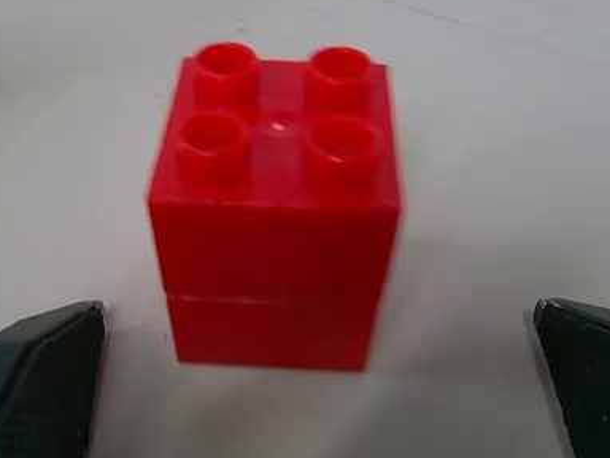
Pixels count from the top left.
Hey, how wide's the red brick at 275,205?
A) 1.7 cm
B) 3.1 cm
B
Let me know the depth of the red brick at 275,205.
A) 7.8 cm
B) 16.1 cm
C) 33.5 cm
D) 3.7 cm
A
